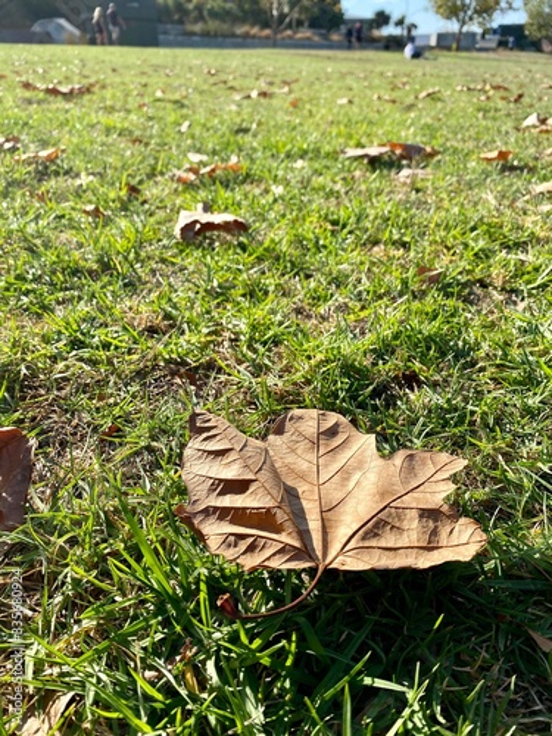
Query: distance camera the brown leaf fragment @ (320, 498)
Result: 49.6 centimeters.
